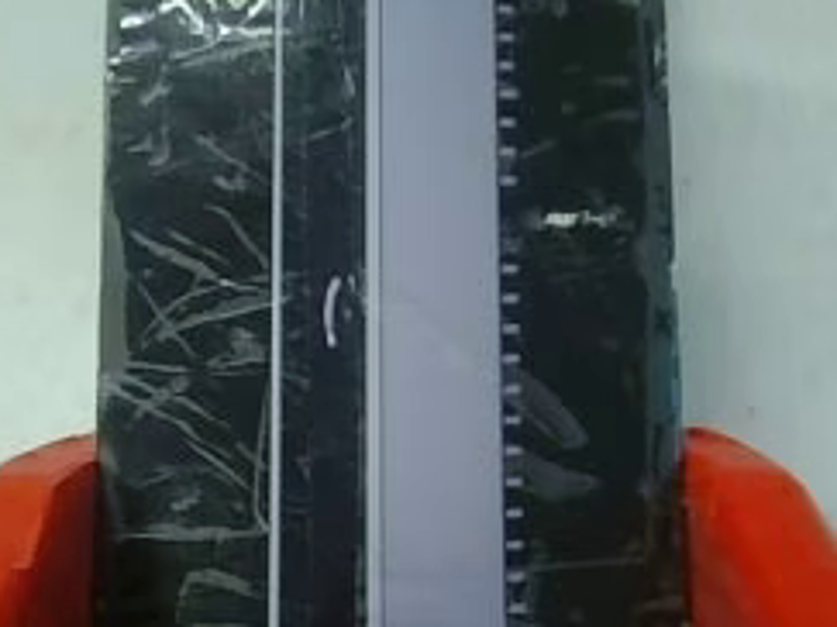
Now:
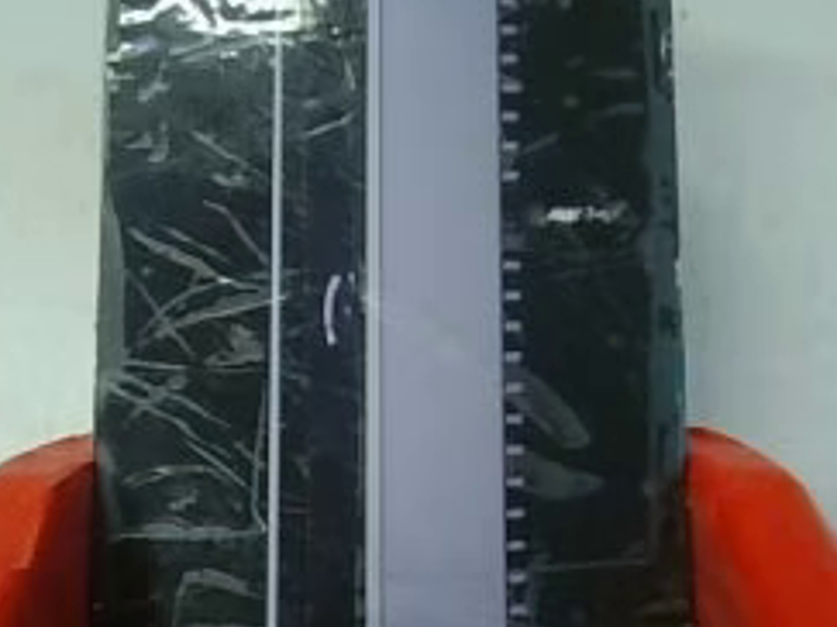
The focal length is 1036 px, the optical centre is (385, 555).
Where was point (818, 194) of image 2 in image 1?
[820, 124]
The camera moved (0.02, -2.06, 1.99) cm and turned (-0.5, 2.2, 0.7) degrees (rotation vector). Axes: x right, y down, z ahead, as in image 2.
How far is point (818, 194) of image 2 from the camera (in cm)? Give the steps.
Same point in image 1: (820, 124)
Lens distortion: small
Corrected for the turn = (820, 124) rotated by (0.5, -2.2, -0.7) degrees = (770, 115)
Disparity in y = 115 - 194 = -79 px
Pixels from centre = 115 - 555 = -440 px
Depth = (focal length * move down - pixels from centre * move ahead) / disparity = (1036 * (-2.06) - (-440) * 1.99) / (-79) = (-2134.16 - (-875.6)) / (-79) = -1258.56 / (-79) = 15.9 cm
